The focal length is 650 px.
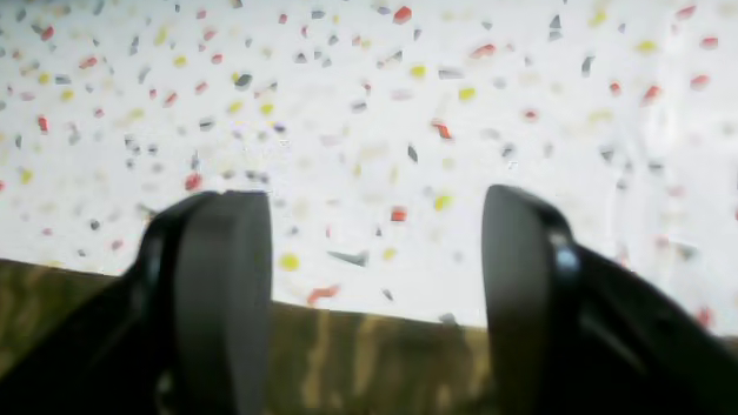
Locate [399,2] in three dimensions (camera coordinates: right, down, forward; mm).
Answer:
(19, -126, 407)

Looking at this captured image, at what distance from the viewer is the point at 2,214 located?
437 millimetres

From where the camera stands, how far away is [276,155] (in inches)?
15.20

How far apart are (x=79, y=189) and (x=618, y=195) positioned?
0.332m

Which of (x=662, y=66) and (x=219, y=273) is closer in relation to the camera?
(x=219, y=273)

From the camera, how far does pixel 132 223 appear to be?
1.314 feet

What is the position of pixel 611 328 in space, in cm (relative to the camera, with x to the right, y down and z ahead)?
(3.0, 1.5, 7.8)

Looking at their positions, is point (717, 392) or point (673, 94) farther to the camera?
point (673, 94)

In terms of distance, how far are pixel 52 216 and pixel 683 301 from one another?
1.234ft

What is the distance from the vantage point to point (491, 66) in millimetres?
365

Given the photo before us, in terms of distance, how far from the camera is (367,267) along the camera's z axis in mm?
333

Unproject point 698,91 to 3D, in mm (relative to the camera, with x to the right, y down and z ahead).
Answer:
(162, -57, 320)

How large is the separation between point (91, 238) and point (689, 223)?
0.340 metres

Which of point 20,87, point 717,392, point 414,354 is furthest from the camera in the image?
point 20,87

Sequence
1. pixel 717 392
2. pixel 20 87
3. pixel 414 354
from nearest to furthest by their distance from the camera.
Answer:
pixel 717 392 < pixel 414 354 < pixel 20 87

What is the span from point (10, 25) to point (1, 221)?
18.8 cm

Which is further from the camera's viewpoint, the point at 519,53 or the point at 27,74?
the point at 27,74

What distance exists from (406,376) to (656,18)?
22.8 cm

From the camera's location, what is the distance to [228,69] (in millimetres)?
431

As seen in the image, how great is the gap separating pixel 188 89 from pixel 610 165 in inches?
10.72

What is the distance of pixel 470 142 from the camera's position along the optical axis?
34.8 cm

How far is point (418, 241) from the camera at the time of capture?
33.1cm

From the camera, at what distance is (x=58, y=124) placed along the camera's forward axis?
0.460 metres
